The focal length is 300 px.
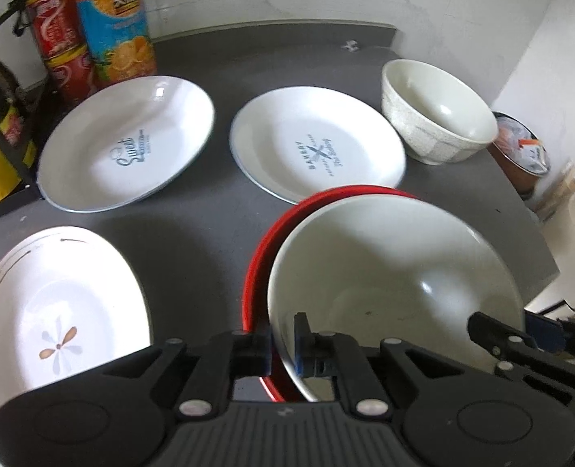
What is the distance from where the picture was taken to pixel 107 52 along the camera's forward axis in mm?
261

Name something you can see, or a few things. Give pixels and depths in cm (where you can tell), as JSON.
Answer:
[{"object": "white bowl", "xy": [392, 277], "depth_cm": 19.8}, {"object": "red bowl", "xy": [256, 261]}]

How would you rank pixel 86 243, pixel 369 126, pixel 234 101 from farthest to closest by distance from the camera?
pixel 234 101 → pixel 369 126 → pixel 86 243

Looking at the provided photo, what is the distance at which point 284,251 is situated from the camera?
0.145 meters

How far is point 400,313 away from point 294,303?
0.303 ft

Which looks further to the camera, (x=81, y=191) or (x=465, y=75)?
(x=465, y=75)

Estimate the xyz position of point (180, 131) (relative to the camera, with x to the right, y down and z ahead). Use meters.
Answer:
(-0.115, -0.112, 0.302)

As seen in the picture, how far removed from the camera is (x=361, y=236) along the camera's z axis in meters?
0.180

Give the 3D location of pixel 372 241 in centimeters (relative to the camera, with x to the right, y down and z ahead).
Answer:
(5.3, 0.5, 18.4)

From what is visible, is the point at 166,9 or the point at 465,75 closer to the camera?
the point at 166,9

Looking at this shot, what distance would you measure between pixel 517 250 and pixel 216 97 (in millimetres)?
415

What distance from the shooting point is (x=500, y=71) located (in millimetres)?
634

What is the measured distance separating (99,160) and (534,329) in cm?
40.5

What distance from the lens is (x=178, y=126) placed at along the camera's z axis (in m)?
0.305

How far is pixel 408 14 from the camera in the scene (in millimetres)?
433

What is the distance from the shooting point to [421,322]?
19.1 centimetres

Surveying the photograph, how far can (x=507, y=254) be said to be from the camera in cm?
28.0

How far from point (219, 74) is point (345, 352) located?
1.330 feet
